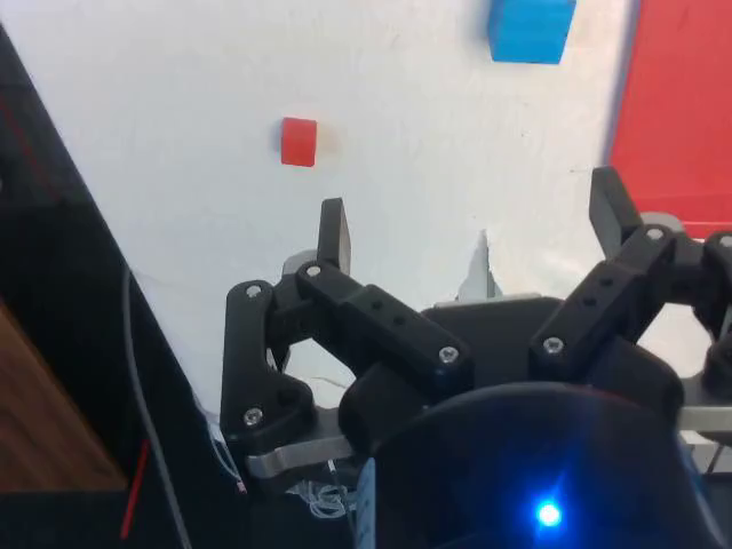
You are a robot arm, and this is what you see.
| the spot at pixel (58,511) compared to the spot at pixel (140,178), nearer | The spot at pixel (140,178). |
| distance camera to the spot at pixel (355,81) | 58.0 cm. |
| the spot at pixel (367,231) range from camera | 70.2 cm. |
